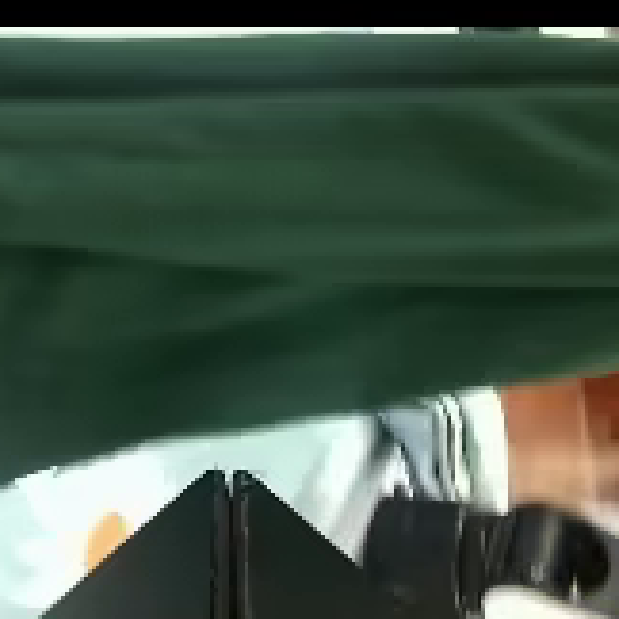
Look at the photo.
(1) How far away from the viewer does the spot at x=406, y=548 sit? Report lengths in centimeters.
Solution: 67.4
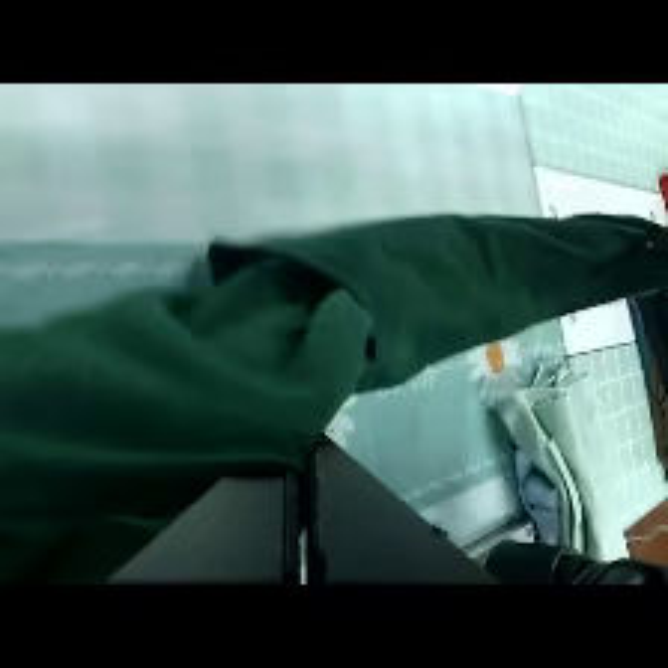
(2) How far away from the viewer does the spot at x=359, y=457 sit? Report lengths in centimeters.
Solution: 63.0
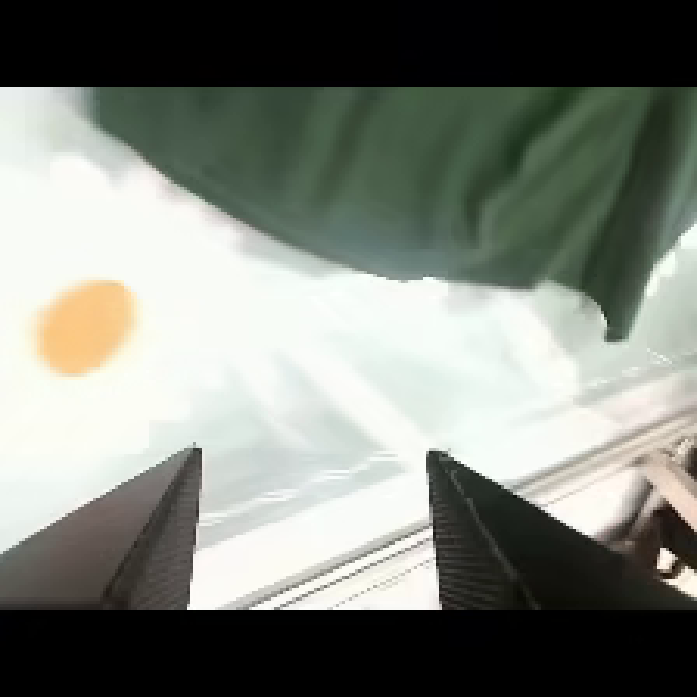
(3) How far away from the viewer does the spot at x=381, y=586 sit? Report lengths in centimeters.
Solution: 46.7
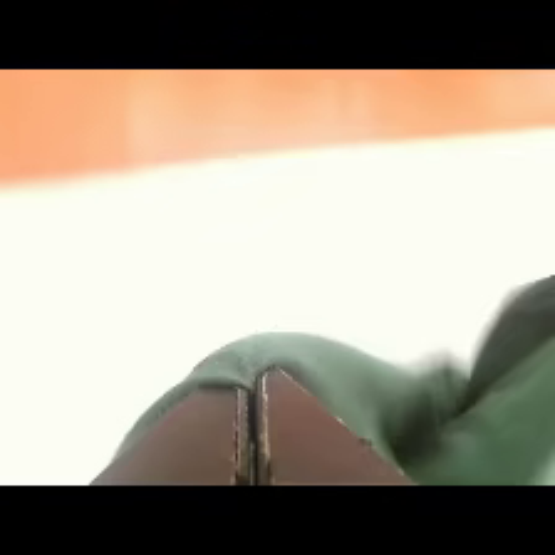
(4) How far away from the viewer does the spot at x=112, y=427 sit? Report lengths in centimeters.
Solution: 53.6
